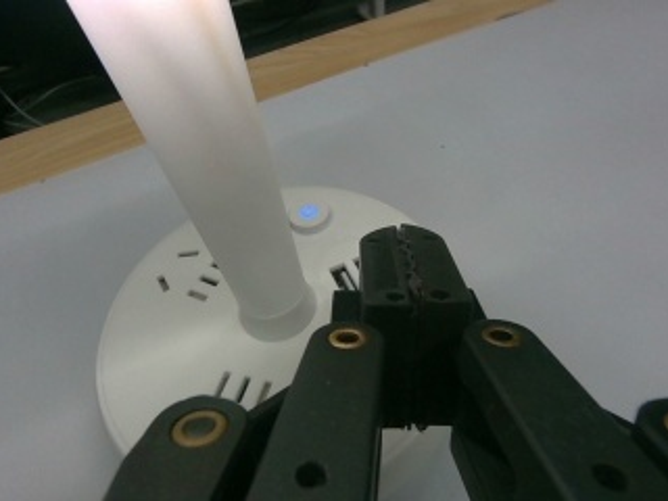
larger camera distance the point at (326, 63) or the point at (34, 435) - the point at (326, 63)
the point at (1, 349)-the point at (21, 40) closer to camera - the point at (1, 349)
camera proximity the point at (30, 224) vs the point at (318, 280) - the point at (318, 280)
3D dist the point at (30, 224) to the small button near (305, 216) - 15.1cm
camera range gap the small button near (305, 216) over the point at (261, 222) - 6.0cm
